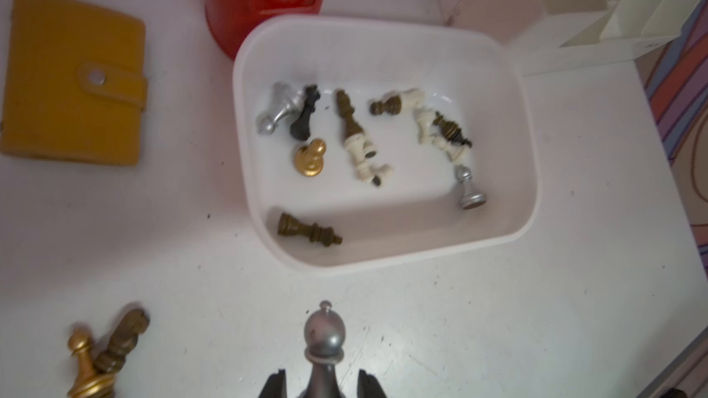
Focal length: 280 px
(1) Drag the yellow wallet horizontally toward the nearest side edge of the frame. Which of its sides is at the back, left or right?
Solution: right
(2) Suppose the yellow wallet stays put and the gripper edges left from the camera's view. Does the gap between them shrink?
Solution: yes
